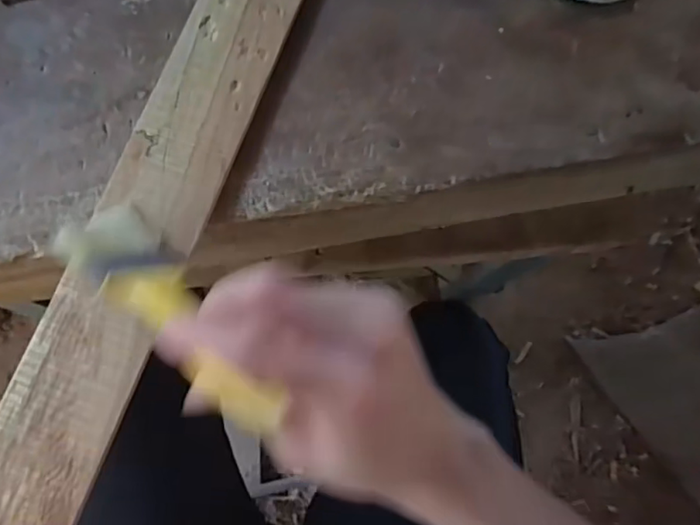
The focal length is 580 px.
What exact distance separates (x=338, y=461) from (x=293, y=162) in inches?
7.14

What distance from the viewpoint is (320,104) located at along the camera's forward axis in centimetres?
36.2

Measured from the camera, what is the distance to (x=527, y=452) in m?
1.09

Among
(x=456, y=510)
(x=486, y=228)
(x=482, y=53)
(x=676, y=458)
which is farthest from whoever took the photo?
(x=676, y=458)

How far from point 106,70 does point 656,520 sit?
3.632 ft

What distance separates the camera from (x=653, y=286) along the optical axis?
1.17 meters

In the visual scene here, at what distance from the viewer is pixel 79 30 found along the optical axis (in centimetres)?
35.3

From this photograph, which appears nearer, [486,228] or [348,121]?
[348,121]

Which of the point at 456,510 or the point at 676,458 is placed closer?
the point at 456,510

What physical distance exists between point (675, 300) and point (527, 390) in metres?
0.33

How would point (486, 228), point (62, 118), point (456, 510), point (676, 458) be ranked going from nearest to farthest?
point (456, 510), point (62, 118), point (486, 228), point (676, 458)

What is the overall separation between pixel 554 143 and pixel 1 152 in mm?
340

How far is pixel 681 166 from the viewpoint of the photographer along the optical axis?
0.45 meters

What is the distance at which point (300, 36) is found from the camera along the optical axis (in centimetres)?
37.1

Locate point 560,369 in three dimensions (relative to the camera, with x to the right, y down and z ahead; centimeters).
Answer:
(37.9, 19.5, 111.4)

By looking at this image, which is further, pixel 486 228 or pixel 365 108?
pixel 486 228

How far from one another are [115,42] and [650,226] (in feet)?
3.69

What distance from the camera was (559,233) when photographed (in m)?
0.47

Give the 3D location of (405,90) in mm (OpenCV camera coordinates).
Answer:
(34, -110, 371)

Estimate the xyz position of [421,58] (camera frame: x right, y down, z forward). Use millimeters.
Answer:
(45, -132, 377)

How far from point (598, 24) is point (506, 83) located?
0.252 feet

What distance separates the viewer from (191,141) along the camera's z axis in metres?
0.34

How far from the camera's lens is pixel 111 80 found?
13.65 inches
